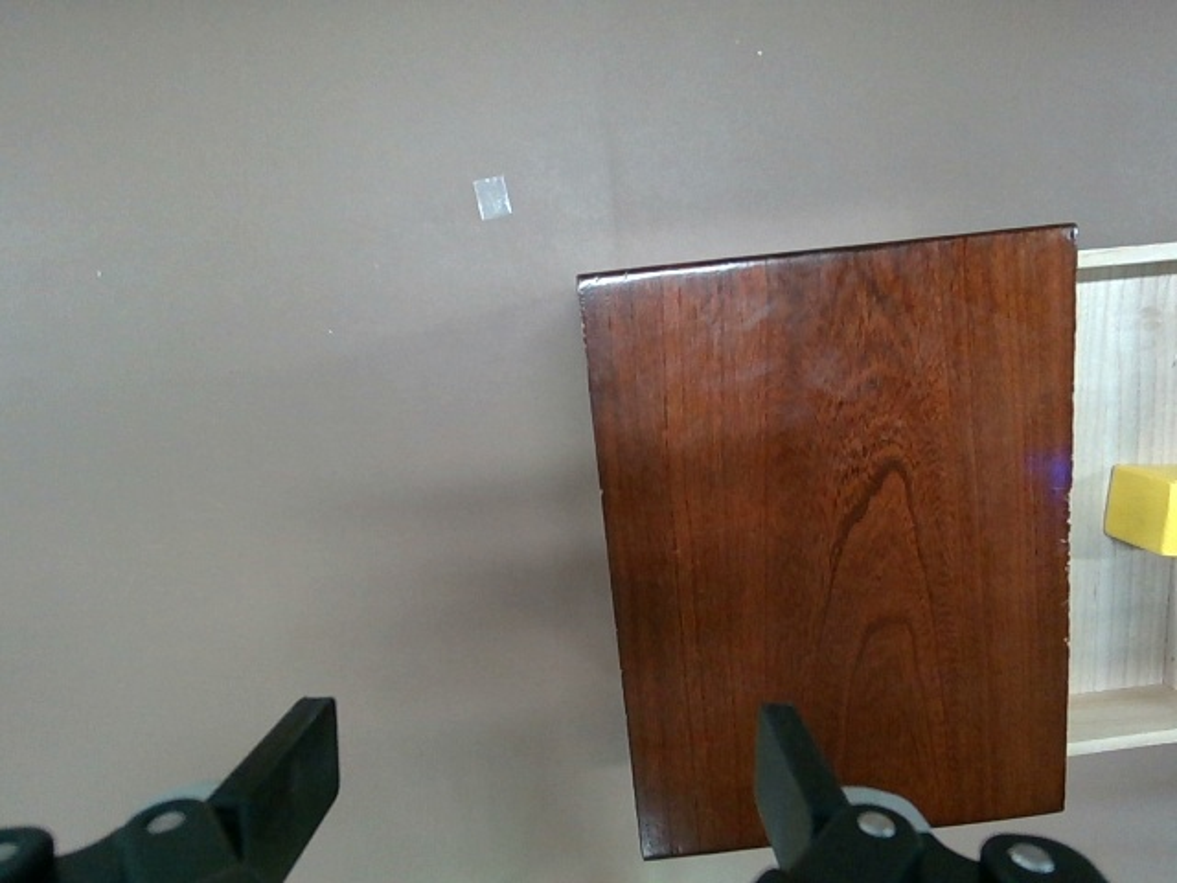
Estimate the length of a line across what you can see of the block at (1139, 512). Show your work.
Real size: about 5.5 cm
Edges: (1139, 464), (1139, 549)
Apparent size = 549 - 464 = 85 px
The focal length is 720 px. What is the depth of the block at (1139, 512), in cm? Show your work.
Depth = focal length * real size / apparent size = 720 * 5.5 / 85 = 46.6 cm
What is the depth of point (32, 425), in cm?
56.9
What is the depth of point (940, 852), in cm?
10.4
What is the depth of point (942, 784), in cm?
41.7
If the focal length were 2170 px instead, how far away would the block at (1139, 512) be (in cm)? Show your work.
Depth = focal length * real size / apparent size = 2170 * 5.5 / 85 = 140.4 cm
